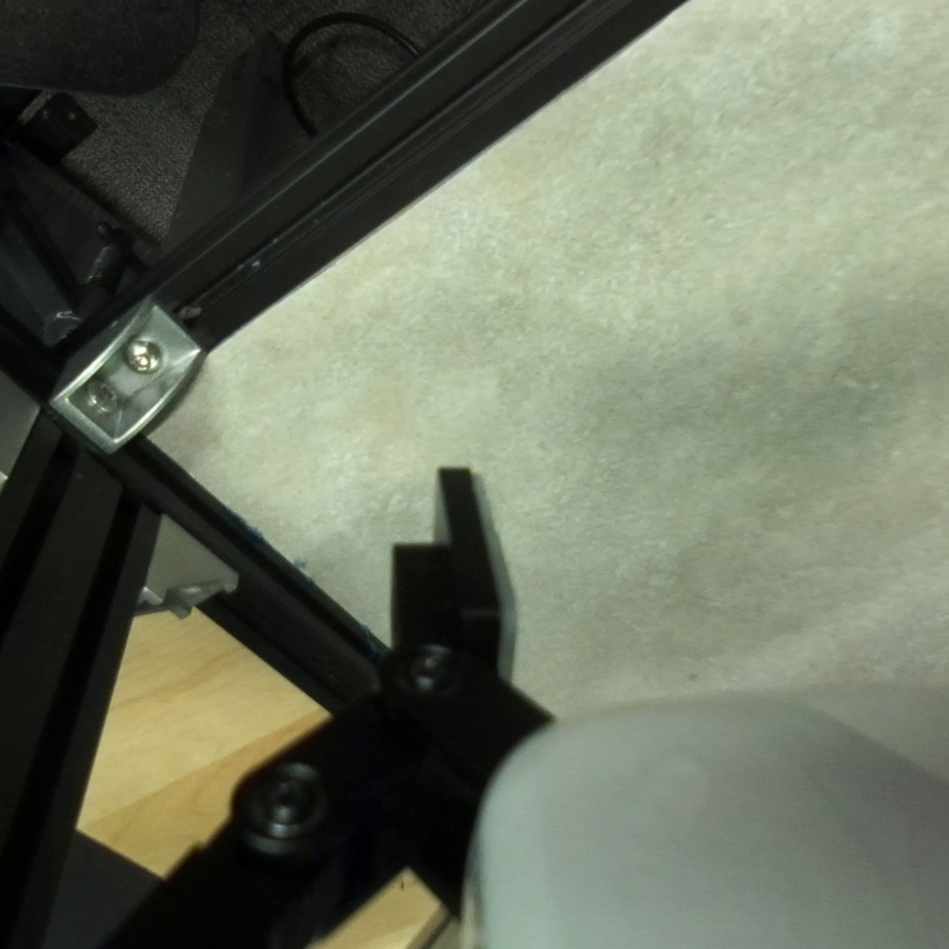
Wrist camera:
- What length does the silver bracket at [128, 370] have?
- 34 mm end to end.
